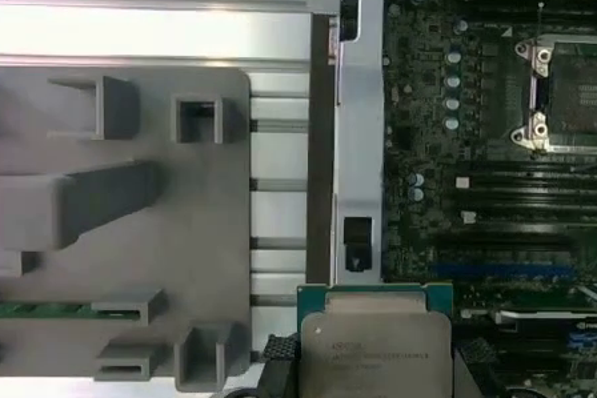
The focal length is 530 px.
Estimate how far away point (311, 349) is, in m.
0.143
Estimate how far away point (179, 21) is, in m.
0.346
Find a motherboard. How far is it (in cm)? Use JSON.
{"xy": [577, 160], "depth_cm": 34.0}
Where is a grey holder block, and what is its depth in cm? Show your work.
Pixel: (112, 100)
Edges: (93, 79), (93, 140)
Size in the image = 140 - 79 = 61 px
True size ≈ 3.7 cm
Depth = focal length × true size / size in the image = 530 × 3.7 / 61 = 32.1 cm
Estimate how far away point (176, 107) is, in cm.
30.6
